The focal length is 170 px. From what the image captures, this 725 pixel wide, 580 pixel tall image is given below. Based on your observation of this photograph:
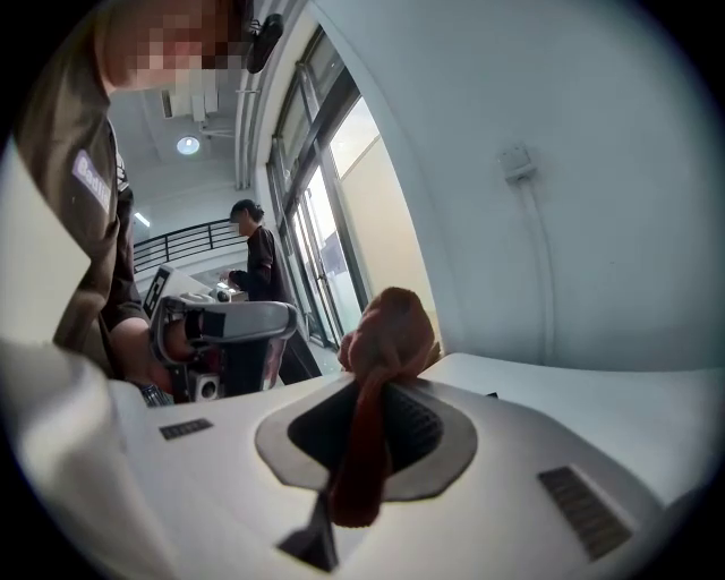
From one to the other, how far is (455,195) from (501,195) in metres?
0.133

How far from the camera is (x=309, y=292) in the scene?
268.1 centimetres

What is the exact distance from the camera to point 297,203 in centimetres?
220.6

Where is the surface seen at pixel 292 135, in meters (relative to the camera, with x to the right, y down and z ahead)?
(-1.209, -2.537, 2.169)

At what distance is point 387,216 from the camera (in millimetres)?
1104

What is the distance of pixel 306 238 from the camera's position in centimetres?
209.9

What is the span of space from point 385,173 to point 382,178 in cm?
4.0

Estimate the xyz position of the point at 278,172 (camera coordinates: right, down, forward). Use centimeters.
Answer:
(-173.2, -227.5, 281.2)

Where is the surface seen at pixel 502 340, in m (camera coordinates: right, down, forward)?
(0.424, 0.166, 0.432)

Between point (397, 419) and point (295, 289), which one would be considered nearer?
point (397, 419)

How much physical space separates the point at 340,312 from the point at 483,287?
173.7 cm

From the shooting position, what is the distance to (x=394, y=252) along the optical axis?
1145 mm

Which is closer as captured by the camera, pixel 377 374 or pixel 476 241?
pixel 377 374

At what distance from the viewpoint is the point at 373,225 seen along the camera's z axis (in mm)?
1241

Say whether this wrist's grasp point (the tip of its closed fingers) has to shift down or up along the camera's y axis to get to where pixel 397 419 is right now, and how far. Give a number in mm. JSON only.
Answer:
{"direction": "down", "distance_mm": 20}

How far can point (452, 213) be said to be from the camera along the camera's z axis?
468mm

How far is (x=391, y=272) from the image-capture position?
1222 millimetres

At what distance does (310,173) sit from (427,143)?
68.89 inches

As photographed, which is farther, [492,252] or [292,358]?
[292,358]

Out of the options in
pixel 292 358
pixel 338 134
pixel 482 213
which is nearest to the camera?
pixel 482 213

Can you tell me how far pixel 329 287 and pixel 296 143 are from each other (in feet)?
7.698

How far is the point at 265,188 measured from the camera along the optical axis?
338.1 centimetres

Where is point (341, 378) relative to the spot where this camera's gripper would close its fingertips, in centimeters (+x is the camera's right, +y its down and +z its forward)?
(-0.7, 0.0, -1.6)

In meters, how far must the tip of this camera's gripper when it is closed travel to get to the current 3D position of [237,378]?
0.113

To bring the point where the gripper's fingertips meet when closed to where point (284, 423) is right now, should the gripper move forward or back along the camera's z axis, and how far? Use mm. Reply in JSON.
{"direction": "back", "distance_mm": 57}

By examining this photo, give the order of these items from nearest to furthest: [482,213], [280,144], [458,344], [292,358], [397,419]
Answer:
1. [397,419]
2. [482,213]
3. [458,344]
4. [292,358]
5. [280,144]

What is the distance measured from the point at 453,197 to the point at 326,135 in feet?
5.312
